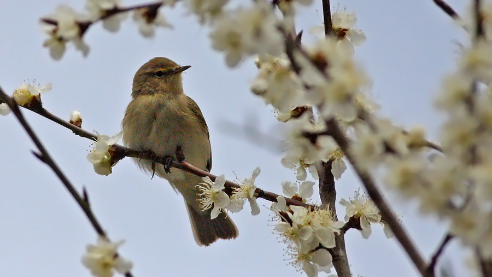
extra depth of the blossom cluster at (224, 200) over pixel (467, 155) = 174 mm
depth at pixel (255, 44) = 319 mm
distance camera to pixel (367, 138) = 316 mm
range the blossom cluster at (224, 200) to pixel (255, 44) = 179 mm
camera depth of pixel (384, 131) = 318 mm
